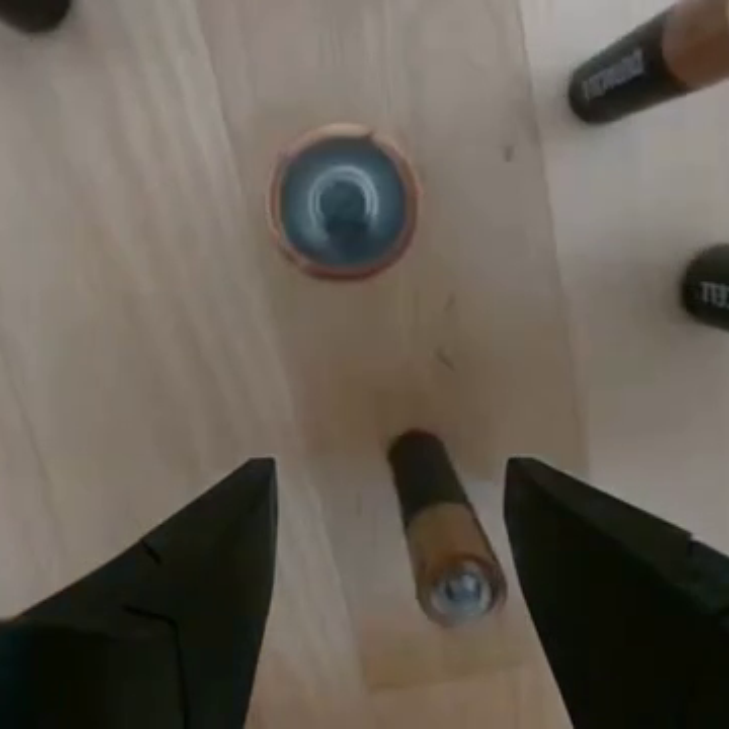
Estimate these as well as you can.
* **the copper-topped battery located at x=709, y=39 in-plane end effector correction:** Right: 2.6cm and up: 6.3cm
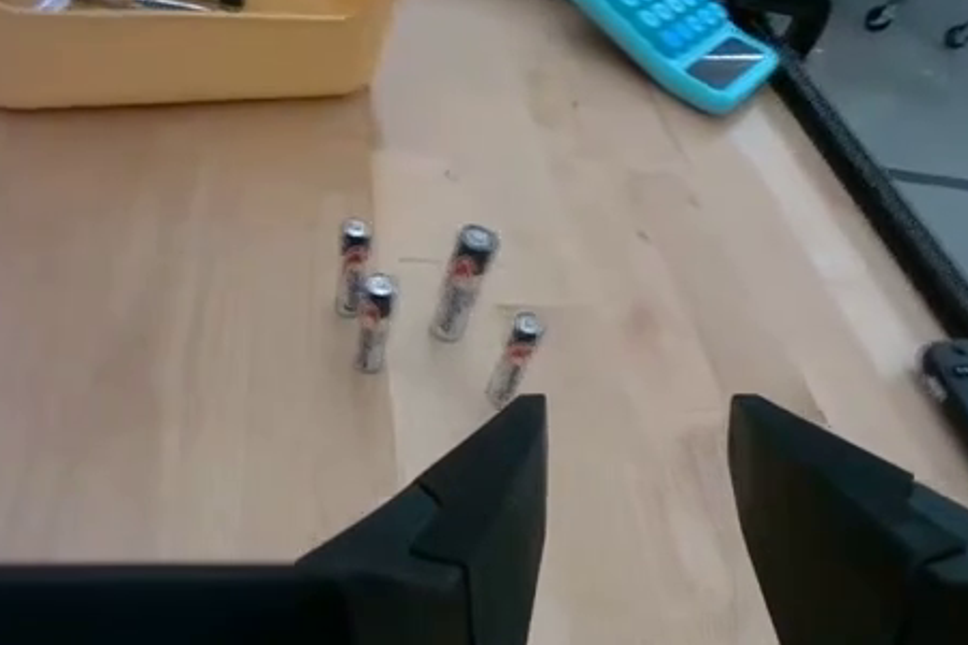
* **the yellow bin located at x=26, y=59 in-plane end effector correction:** Left: 22.1cm and up: 5.0cm
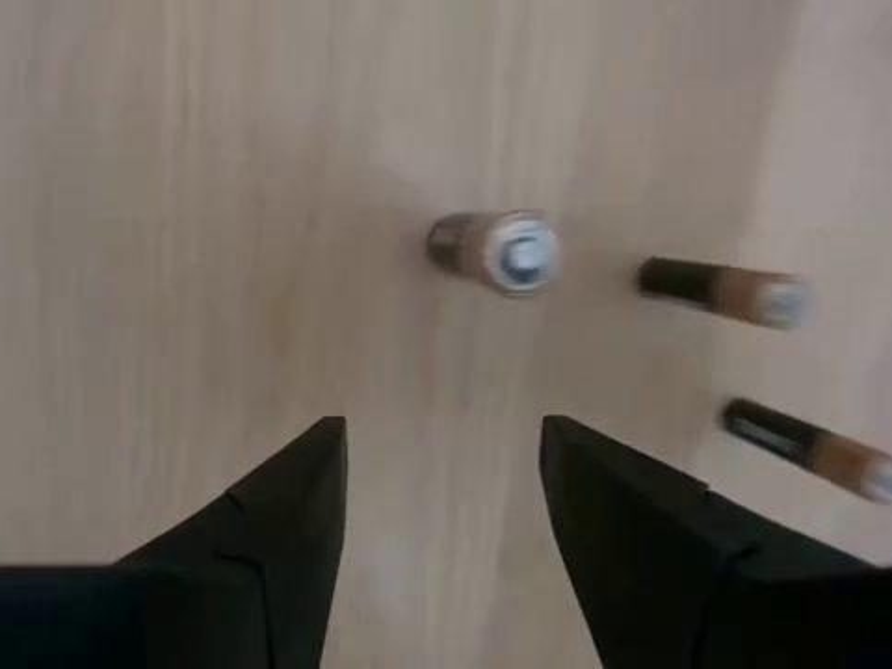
* **the copper-topped battery located at x=762, y=298 in-plane end effector correction:** Right: 5.6cm and up: 2.5cm
